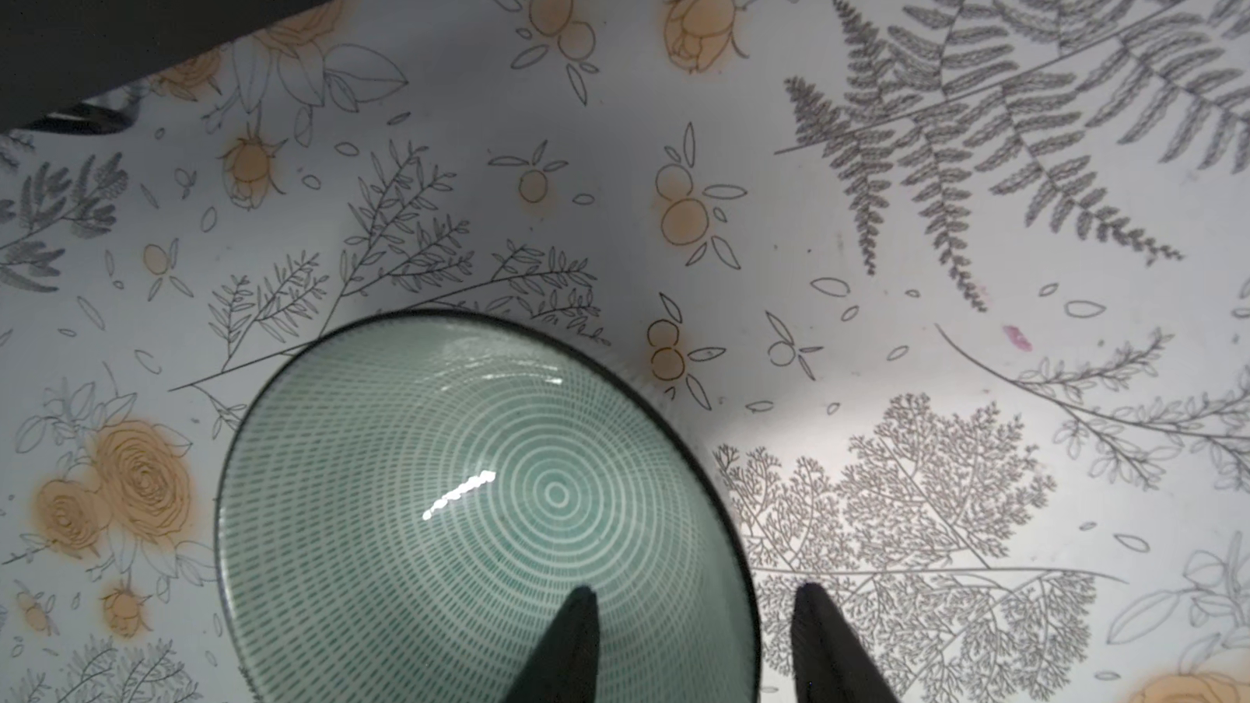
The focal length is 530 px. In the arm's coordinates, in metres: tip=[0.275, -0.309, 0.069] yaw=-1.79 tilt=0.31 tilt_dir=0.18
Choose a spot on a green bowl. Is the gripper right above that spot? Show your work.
Green bowl: at (453, 494)
Where the gripper would land: (713, 464)
Offset right in the picture ≈ -0.071 m
Offset up in the picture ≈ -0.007 m
Picture right, in the arm's axes = (cos(yaw), sin(yaw)) = (cos(-1.79), sin(-1.79)) = (-0.217, -0.976)
Picture up, in the arm's axes = (-sin(yaw), cos(yaw)) = (0.976, -0.217)
Move = offset right * picture right + offset up * picture up = -0.071 * (-0.217, -0.976) + (-0.007) * (0.976, -0.217) = (0.009, 0.071) m
Goal = tip + move = (0.275, -0.309) + (0.009, 0.071) = (0.284, -0.238) m
Length of the move = sqrt(0.009^2 + 0.071^2) = 0.072 m
Lined up (within 0.02 m)? 0.072 >= 0.02, so no
